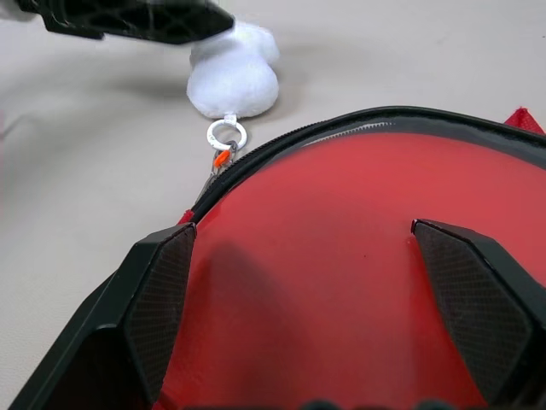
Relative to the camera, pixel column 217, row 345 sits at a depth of 8.6 cm.
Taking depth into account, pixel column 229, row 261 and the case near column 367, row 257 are 4.2 cm apart.
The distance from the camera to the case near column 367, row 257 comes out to 10.2 cm.
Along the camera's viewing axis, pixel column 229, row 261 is 10.5 cm out.
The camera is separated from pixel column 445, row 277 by 8.3 cm.
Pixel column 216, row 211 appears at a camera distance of 11.8 cm.
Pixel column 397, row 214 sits 10.9 cm from the camera.
